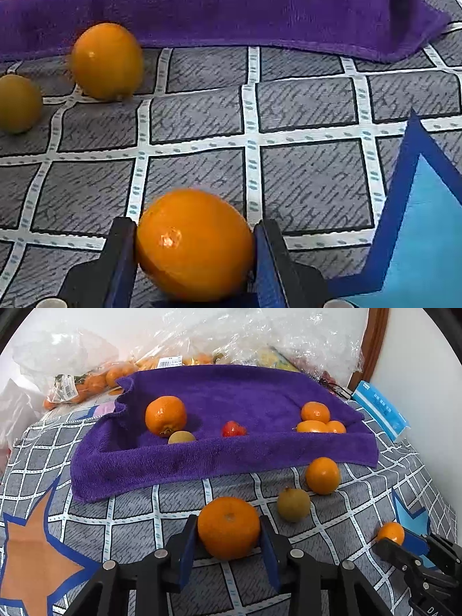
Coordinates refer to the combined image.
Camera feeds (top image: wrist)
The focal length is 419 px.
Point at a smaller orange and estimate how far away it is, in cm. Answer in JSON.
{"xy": [194, 245], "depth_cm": 10.2}
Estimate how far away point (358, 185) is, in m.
0.135
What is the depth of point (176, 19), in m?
0.195
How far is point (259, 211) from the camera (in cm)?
13.6
